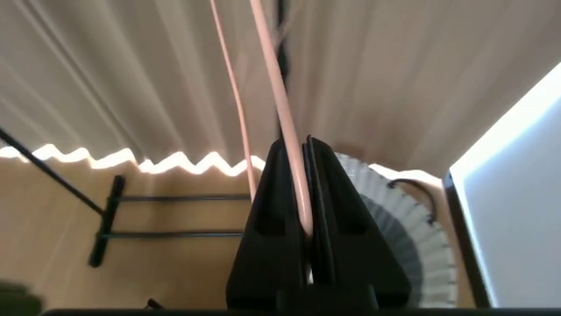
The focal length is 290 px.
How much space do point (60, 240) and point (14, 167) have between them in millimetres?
413

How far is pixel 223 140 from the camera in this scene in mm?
1189

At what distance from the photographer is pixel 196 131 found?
1118 mm

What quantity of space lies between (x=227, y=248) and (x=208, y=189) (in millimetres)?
257

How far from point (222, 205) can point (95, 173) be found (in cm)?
56.6

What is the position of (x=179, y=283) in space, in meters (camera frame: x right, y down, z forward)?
(-0.354, 0.446, 1.016)

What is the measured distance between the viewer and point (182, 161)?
1.220 m

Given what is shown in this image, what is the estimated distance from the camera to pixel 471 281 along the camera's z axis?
95.8 centimetres

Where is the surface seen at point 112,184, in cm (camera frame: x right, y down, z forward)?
(-68.5, 10.9, 117.2)

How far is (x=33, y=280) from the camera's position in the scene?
3.385ft

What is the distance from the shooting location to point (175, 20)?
70.2 centimetres

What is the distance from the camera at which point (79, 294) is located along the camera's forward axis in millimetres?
1010

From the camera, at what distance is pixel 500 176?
2.891ft

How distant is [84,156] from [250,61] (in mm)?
905

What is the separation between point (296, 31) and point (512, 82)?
0.620 m

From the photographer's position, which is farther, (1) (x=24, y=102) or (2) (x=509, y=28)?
(1) (x=24, y=102)

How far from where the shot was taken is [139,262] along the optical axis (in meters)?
1.048

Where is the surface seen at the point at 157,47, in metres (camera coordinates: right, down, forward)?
(-0.327, -0.298, 0.765)

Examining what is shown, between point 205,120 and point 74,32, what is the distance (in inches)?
18.35

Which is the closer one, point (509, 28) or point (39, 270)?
point (509, 28)
